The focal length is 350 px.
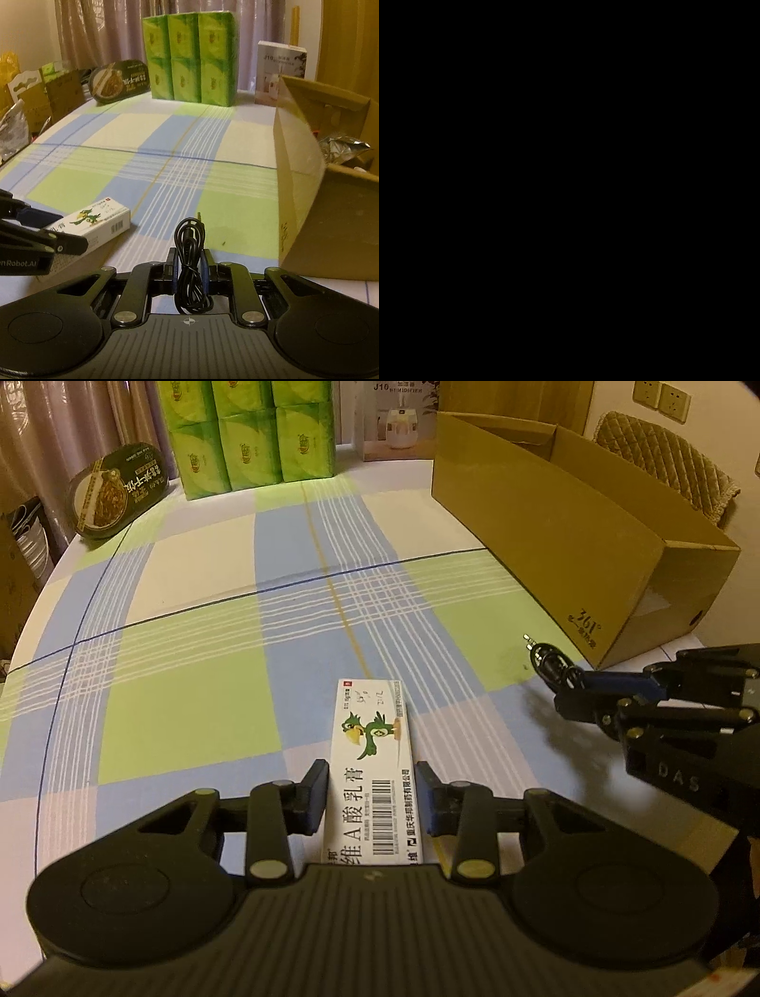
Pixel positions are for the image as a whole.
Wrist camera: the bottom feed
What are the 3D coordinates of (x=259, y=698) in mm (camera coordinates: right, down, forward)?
(-81, 11, 242)

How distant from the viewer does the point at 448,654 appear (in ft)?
0.878

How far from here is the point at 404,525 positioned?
0.388 meters

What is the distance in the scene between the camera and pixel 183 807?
0.084 m

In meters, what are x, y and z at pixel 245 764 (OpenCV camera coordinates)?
(-0.081, 0.051, 0.210)

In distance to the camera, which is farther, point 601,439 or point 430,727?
point 601,439

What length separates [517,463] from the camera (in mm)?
257

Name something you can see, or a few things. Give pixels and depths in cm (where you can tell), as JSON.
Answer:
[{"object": "cable", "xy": [547, 661]}, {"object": "open cardboard box", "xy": [593, 538], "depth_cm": 21.2}, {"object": "green bird", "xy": [377, 729], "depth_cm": 17.2}]

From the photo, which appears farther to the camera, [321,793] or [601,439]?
[601,439]

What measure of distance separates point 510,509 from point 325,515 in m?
0.224

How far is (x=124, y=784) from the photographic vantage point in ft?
0.637

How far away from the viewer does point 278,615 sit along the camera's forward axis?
0.967 feet

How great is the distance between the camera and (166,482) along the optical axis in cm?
47.1

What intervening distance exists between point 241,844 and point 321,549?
297 mm

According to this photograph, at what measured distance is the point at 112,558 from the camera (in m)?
0.369

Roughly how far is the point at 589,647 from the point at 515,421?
1.142ft

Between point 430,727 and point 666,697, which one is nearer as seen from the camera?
point 666,697

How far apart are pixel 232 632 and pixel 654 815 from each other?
1.185 feet
